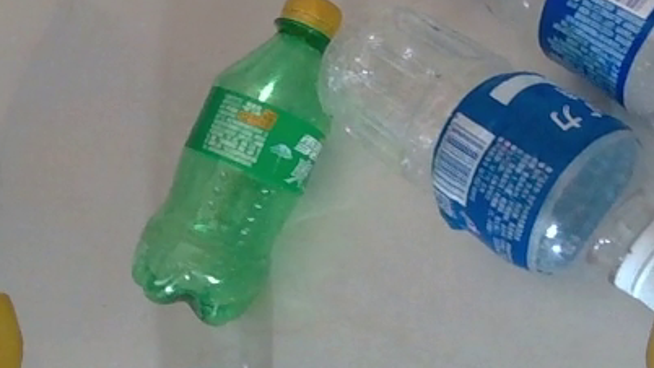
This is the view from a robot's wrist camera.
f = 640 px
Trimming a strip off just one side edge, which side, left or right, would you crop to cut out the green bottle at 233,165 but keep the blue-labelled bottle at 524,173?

left

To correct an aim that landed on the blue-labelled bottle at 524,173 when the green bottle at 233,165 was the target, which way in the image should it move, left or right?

left

